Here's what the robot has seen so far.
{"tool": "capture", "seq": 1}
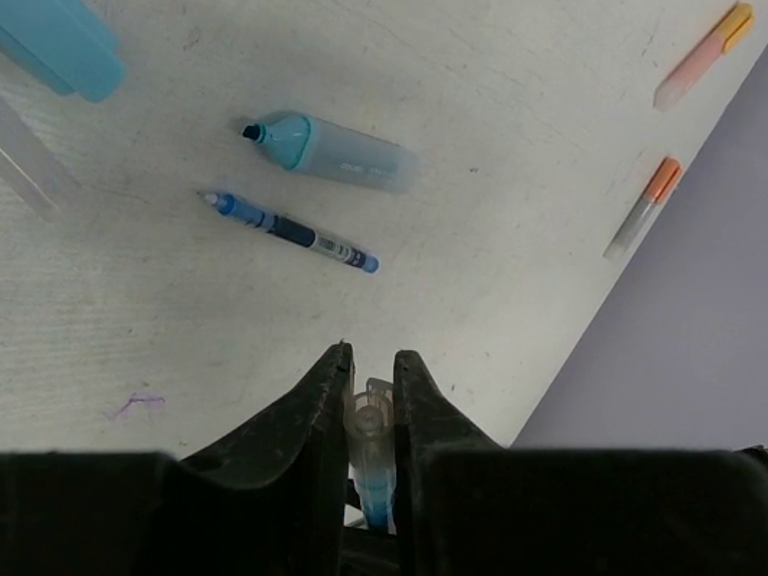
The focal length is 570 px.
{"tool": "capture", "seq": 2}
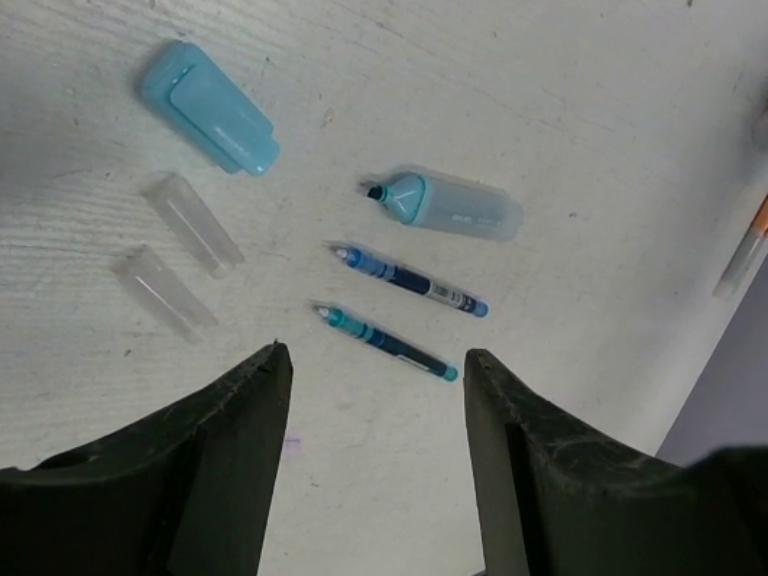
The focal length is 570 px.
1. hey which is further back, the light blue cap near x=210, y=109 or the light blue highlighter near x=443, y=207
The light blue highlighter.
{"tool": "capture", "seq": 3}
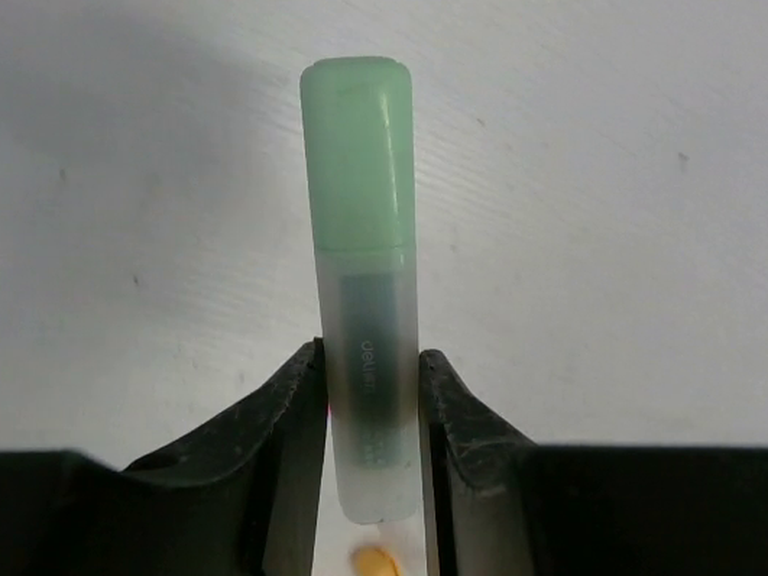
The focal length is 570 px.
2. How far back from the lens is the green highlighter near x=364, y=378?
13.3 cm.
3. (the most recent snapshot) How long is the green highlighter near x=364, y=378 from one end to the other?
11.1 cm.
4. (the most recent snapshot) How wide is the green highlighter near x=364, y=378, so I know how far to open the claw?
2.2 cm.
